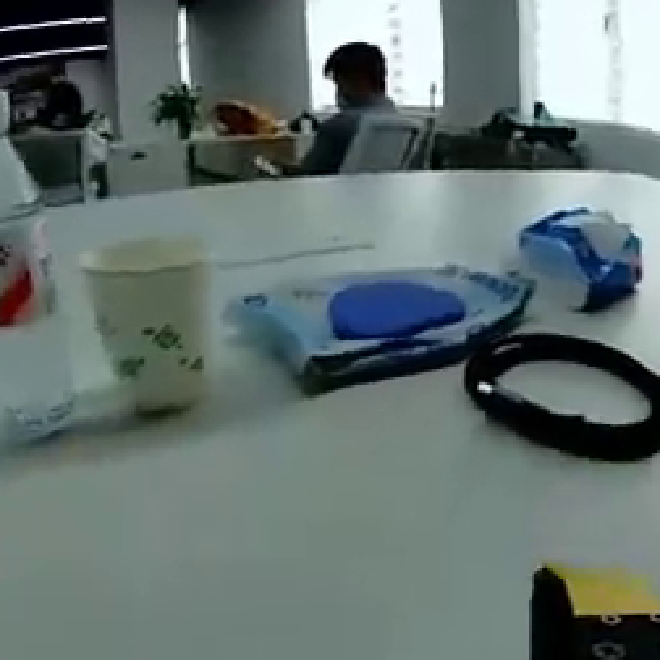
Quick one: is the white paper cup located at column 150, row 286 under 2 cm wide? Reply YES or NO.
NO

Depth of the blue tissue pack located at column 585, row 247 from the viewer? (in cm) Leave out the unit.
43.1

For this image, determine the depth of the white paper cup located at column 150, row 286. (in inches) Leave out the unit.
10.4

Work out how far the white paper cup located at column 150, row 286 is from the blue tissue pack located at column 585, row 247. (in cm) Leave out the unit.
37.9

